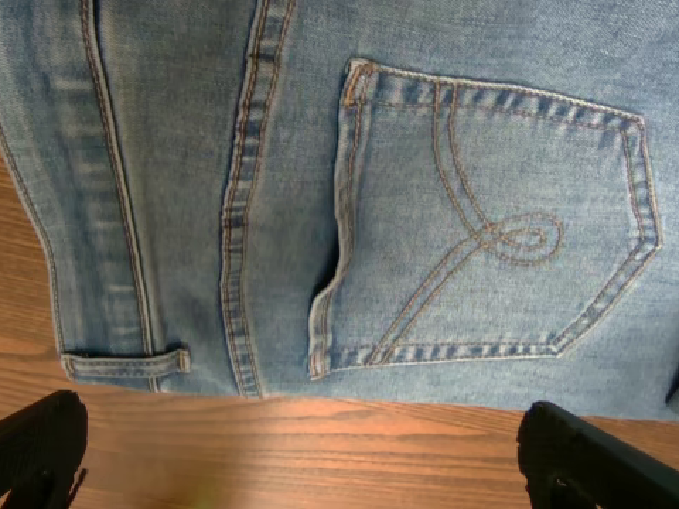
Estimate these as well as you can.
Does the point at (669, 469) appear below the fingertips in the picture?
Yes.
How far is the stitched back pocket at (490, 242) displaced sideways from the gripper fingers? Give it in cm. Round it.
I need to move sideways to line up with the stitched back pocket at (490, 242), and the move is 8 centimetres right.
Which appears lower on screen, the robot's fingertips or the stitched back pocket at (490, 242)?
The robot's fingertips are lower in the picture.
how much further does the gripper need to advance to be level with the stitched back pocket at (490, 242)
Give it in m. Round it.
The forward distance from the fingertips along the approach axis to the stitched back pocket at (490, 242) is 0.12 metres.
